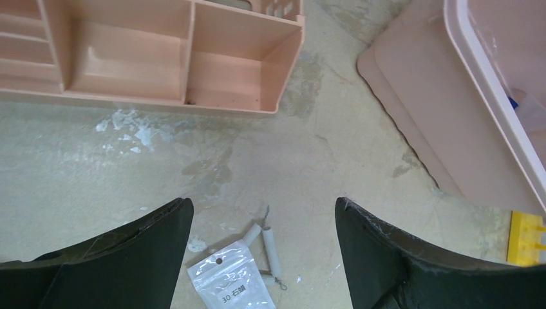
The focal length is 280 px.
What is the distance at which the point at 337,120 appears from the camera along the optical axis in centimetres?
33.1

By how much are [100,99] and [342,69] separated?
10.05 inches

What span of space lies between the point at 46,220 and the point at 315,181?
0.250 metres

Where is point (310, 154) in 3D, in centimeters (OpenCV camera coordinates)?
(3.8, -0.3, 31.6)

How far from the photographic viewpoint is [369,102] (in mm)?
352

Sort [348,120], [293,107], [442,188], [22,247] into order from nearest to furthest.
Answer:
[22,247], [293,107], [348,120], [442,188]

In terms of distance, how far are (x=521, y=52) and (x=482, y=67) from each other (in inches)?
9.21

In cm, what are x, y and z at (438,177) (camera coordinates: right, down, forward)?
(22.4, 2.9, 38.0)

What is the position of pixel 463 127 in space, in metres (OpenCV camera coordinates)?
(0.186, -0.030, 0.274)

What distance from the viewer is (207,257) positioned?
0.260 meters

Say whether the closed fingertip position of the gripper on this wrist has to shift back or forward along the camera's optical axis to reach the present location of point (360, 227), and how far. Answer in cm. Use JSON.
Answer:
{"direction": "back", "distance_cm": 4.5}

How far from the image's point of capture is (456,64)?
22.6 centimetres

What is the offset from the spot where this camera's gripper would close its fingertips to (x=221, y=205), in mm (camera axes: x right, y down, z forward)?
(-48, 22, 126)

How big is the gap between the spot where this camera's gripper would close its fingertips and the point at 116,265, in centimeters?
8.0

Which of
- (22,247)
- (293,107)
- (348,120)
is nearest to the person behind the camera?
(22,247)

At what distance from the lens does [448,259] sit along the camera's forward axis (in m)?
0.069

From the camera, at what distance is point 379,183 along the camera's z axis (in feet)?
1.179

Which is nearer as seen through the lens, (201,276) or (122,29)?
(122,29)

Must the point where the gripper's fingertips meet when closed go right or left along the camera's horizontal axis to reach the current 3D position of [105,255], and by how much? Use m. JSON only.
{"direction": "left", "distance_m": 0.038}

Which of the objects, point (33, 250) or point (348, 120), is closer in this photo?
point (33, 250)

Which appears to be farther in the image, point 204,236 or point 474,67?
point 204,236

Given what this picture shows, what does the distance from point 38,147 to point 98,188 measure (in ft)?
0.171

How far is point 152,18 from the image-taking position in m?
0.198

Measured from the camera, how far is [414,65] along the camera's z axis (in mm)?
263

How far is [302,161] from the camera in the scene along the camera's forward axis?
1.024 feet

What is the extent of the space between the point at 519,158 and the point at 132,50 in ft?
1.141

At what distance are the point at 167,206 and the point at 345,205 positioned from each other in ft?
0.265
